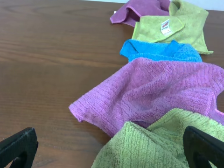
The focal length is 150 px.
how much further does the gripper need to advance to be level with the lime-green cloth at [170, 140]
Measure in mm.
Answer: 58
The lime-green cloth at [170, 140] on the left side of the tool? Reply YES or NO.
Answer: NO
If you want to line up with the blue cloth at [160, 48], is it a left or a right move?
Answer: right
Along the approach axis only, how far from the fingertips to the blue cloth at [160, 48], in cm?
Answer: 25.6
